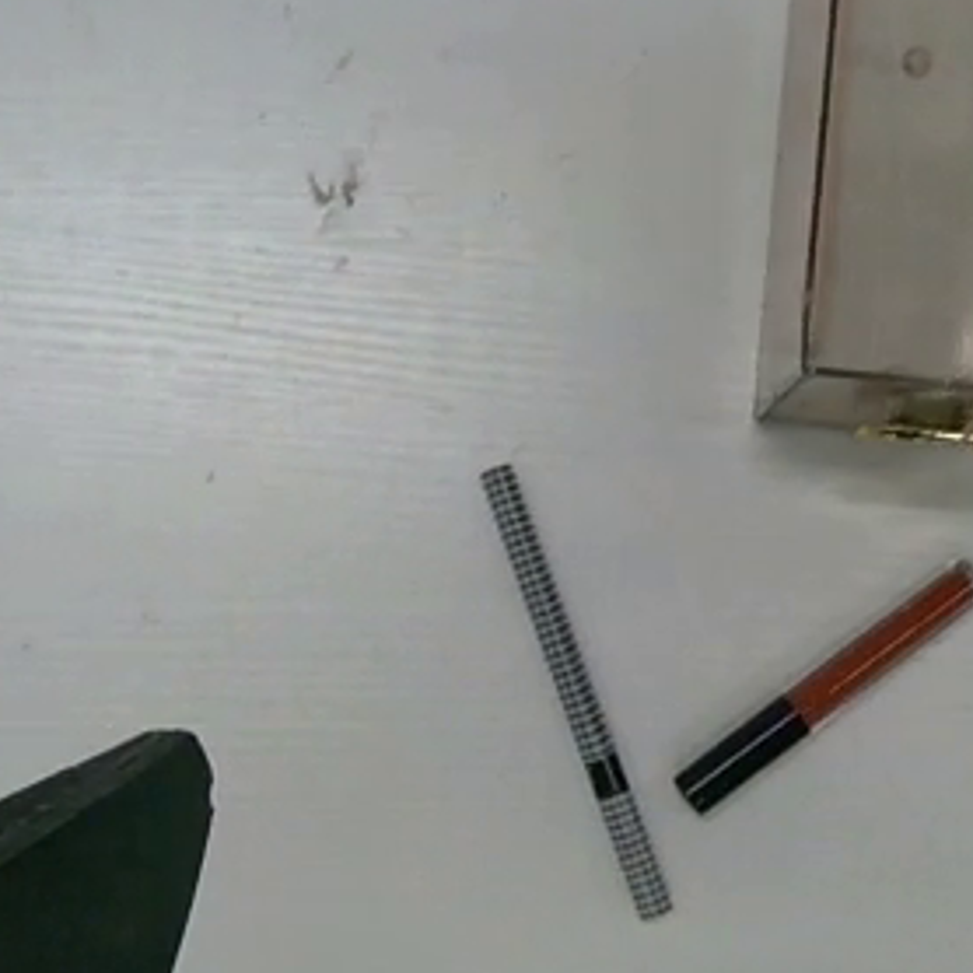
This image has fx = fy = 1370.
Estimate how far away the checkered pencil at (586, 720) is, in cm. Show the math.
Real span: about 12.9 cm
Opposite edges: (494, 467), (657, 914)
Span in the image = sqrt((657 - 494)^2 + (914 - 467)^2) = 476 px
Depth = focal length * real span / span in the image = 1370 * 12.9 / 476 = 37.1 cm
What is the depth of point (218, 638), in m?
0.363
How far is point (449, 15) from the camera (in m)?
0.382
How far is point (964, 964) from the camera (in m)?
0.386
